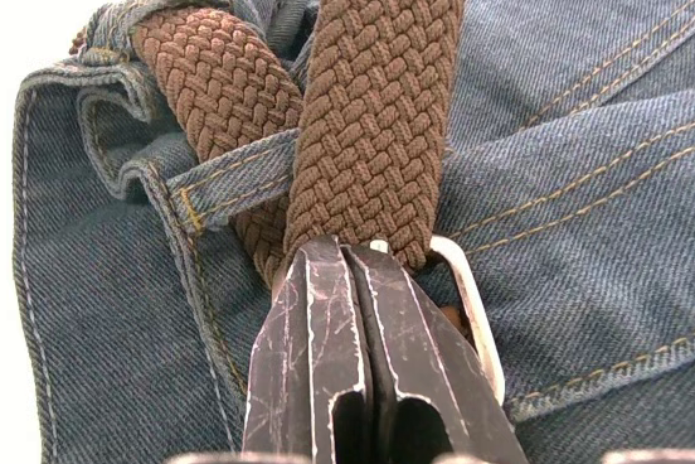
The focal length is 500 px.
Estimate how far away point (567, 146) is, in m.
0.106
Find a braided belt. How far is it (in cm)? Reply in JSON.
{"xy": [372, 116], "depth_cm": 9.4}
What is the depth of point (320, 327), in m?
0.064
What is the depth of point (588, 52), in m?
0.131
